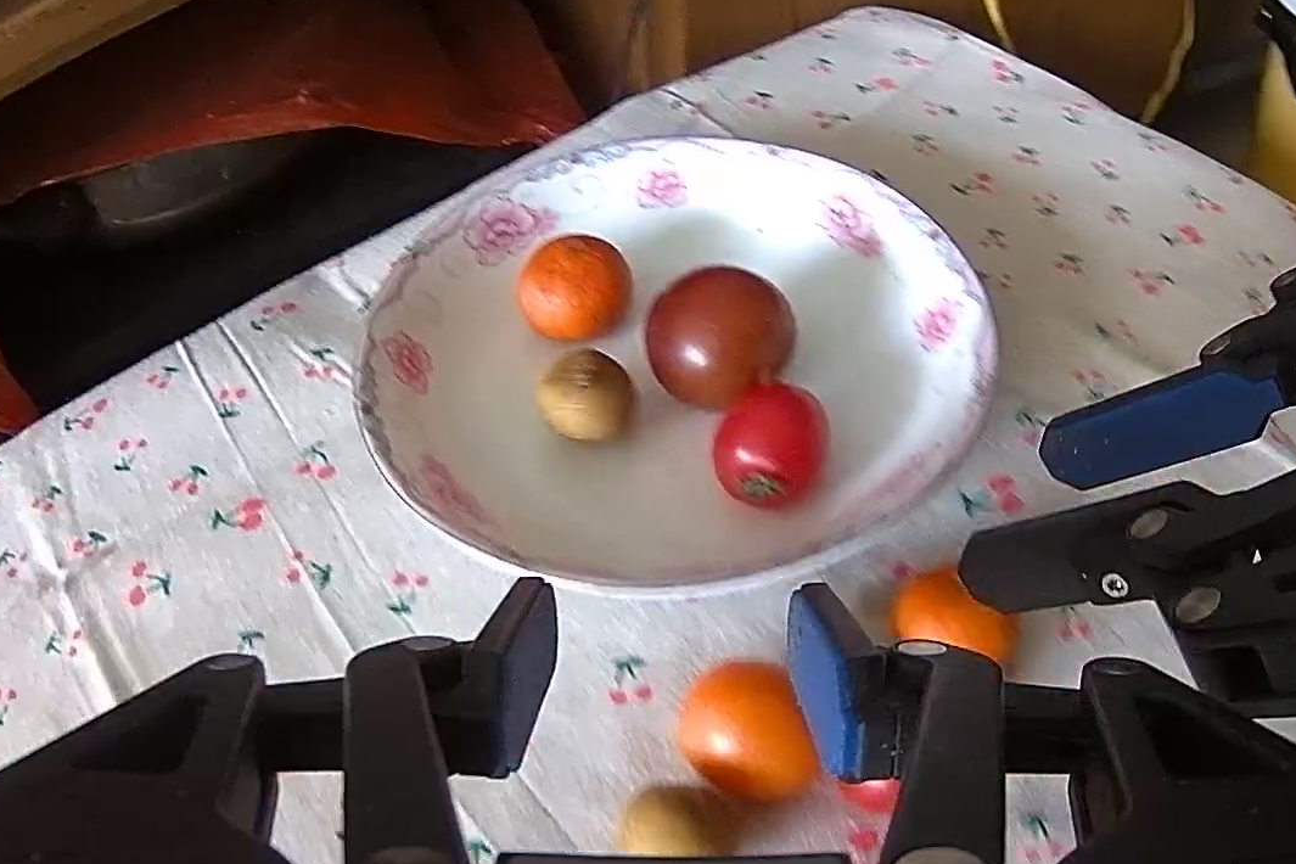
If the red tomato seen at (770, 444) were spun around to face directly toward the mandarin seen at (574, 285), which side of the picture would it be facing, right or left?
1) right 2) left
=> 2) left
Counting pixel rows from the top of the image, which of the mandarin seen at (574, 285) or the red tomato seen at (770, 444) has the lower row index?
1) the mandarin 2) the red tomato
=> 1) the mandarin
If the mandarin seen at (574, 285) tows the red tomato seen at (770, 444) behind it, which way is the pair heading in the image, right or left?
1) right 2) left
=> 2) left
